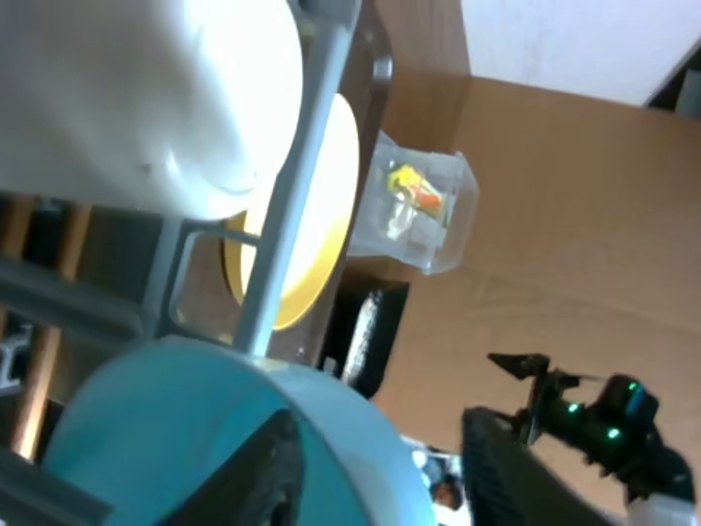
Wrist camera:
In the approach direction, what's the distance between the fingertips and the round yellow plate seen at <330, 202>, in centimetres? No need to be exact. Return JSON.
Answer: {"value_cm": 34}
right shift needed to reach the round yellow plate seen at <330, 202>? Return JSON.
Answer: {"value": false}
